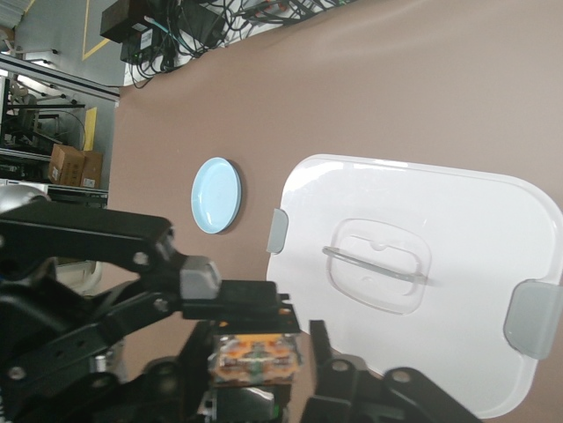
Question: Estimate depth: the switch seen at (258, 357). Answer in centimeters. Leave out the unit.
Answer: 14.3

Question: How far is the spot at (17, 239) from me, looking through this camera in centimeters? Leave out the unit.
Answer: 12.9

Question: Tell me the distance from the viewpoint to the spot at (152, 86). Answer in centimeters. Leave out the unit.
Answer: 107.8

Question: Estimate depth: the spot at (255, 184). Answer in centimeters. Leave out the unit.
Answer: 74.3

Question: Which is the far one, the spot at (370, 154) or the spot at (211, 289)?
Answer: spot at (370, 154)

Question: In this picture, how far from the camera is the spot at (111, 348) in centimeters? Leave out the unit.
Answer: 14.3

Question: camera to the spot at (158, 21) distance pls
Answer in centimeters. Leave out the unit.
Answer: 99.4

